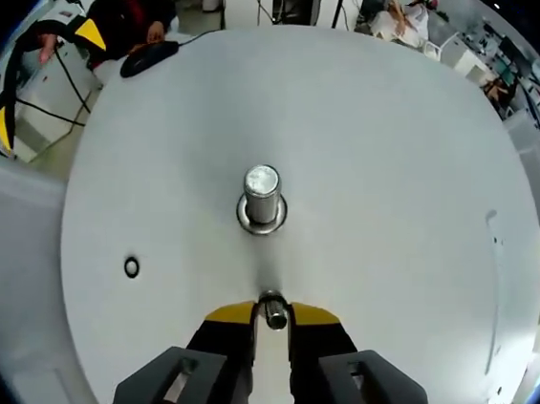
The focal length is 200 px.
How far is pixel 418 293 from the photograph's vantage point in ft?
0.451

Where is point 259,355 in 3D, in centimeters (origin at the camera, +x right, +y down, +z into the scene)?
(-0.7, 11.6, 12.1)

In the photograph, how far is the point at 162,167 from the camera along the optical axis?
0.174m

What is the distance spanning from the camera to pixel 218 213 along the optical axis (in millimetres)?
160

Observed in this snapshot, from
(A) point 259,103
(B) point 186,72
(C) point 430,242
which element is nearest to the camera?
(C) point 430,242

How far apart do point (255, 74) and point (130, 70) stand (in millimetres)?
216

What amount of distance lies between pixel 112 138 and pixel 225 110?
0.151m

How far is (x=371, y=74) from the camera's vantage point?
0.242 meters

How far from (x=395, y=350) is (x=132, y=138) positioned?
34.9cm

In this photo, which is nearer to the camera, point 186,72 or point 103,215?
point 103,215

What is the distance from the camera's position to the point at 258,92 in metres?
0.210

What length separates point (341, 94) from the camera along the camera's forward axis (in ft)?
0.708

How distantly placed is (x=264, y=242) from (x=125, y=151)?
18.4 cm

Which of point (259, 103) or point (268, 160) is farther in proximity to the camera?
point (259, 103)

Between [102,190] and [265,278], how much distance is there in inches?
7.62

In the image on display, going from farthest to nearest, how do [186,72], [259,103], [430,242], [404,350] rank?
[186,72] → [259,103] → [430,242] → [404,350]

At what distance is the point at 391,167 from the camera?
0.181 metres

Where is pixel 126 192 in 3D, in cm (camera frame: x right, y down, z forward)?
(-14.1, -1.2, 16.5)

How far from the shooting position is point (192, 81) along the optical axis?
0.220 meters

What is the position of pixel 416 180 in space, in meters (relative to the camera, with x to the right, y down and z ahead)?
(0.158, -0.026, 0.178)

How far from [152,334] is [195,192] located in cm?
13.1

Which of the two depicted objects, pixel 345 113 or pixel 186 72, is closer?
pixel 345 113

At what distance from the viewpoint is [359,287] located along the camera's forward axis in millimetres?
141
